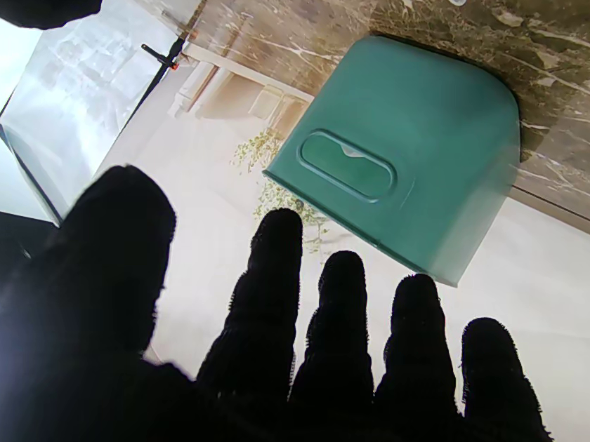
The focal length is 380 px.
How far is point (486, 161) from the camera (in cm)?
27.7
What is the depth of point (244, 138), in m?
0.873
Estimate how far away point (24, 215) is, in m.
3.238
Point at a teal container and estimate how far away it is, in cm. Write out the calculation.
Pixel: (399, 155)
Opposite edges: (356, 234), (465, 63)
Apparent span = √((465 - 356)² + (234 - 63)²) = 203 px
Actual span ≈ 14.4 cm
Depth = focal length · actual span / apparent span = 380 · 14.4 / 203 = 27.0 cm
